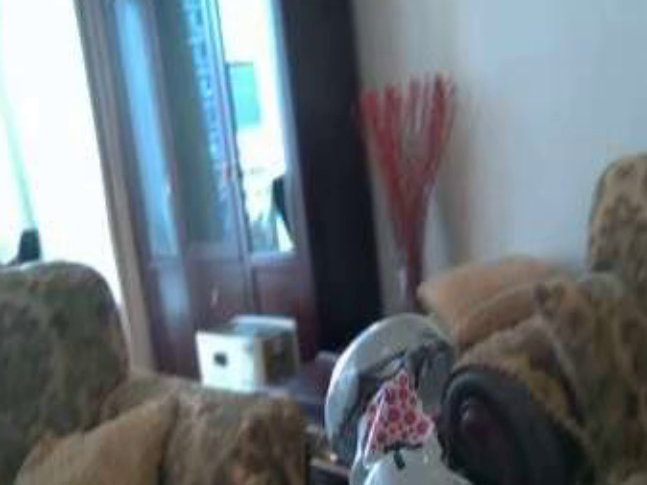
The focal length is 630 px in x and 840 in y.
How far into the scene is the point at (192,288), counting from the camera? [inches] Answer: The camera is 134.0 inches from the point at (192,288).
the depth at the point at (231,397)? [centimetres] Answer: Maybe 146.8 centimetres.
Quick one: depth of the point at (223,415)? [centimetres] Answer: The point at (223,415) sits about 140.6 centimetres away.
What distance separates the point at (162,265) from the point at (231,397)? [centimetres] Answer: Roughly 227.7 centimetres.
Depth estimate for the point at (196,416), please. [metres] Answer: 1.444 metres from the camera.
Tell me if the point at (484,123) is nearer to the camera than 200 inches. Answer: Yes
